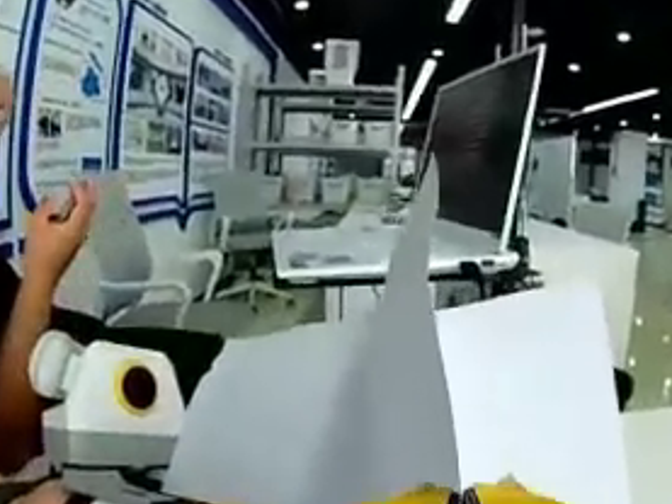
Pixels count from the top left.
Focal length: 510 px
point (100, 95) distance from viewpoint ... 2.169 metres
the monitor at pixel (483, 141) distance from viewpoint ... 0.612 metres
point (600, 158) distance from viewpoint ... 4.359 metres
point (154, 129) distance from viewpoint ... 2.820 metres
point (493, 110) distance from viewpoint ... 0.600 metres
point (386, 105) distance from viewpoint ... 4.715 metres
